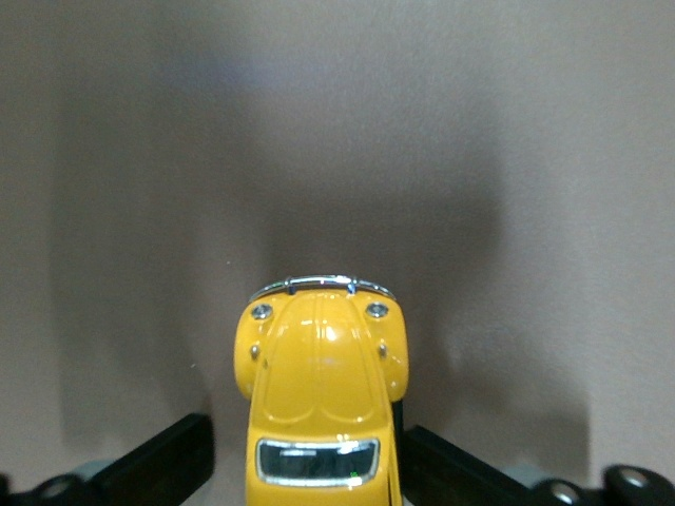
[request] What's the depth to the surface at (235, 424), in m? Round it.
[reply] 0.13 m
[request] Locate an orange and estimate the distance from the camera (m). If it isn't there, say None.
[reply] None
[request] checking depth order, the yellow beetle car at (316, 389) or the surface at (99, 251) nearer the camera? If it isn't there, say None.
[reply] the yellow beetle car at (316, 389)
